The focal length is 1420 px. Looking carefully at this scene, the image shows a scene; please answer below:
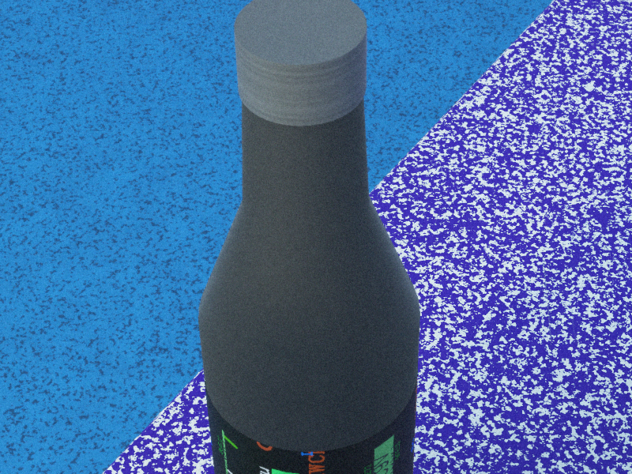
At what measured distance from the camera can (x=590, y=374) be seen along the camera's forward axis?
1.798 feet

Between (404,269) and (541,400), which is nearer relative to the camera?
(404,269)

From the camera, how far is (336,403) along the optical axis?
0.37 meters

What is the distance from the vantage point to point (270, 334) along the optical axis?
358 mm

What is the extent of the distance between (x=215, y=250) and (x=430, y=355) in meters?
1.42

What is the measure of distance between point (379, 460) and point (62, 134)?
1.82 meters

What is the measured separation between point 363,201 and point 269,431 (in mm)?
70

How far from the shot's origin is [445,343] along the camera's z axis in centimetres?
56.1

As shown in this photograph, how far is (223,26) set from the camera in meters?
2.35

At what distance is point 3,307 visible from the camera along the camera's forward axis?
1889mm

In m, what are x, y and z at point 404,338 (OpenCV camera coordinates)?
(0.023, 0.027, 0.371)

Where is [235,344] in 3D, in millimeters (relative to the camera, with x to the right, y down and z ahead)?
(-21, 28, 365)

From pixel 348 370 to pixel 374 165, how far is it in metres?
1.73

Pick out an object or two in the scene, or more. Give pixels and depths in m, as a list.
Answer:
- bottle (307, 265): 0.348 m

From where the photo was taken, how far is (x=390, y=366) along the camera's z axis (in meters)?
0.37

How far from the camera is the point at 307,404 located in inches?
14.37

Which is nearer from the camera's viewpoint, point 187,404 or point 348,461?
point 348,461

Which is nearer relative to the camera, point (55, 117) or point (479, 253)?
point (479, 253)
